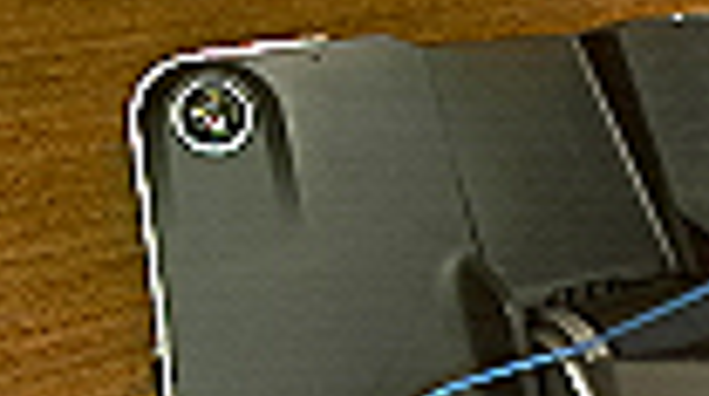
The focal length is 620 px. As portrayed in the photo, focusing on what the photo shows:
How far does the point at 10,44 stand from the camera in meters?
0.597

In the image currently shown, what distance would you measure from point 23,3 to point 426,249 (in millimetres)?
455

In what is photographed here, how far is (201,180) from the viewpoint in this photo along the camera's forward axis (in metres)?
0.445

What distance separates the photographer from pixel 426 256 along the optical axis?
0.448 m

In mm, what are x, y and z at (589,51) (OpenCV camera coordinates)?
(228, -143, 579)

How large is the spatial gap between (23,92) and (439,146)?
35.7 cm

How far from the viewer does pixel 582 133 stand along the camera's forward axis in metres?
0.546

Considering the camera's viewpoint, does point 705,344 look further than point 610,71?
No

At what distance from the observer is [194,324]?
1.384 feet

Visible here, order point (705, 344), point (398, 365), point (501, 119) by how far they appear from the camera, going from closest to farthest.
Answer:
point (705, 344), point (398, 365), point (501, 119)

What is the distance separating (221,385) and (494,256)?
22.5 centimetres

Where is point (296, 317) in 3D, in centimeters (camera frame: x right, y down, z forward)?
(-3.8, 8.2, 42.8)

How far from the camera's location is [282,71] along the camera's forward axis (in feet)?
1.578

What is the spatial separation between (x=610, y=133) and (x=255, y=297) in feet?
1.150

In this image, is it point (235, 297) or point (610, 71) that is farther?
point (610, 71)

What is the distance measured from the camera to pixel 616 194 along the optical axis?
1.732ft

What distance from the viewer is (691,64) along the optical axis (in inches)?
21.54

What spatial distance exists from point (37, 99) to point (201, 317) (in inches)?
10.43

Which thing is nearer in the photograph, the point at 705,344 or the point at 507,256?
the point at 705,344

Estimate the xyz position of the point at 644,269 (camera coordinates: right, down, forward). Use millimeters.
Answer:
(249, 62, 505)

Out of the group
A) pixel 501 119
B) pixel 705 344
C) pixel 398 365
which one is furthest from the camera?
pixel 501 119

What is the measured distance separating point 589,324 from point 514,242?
0.126 metres

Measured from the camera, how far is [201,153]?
0.450m
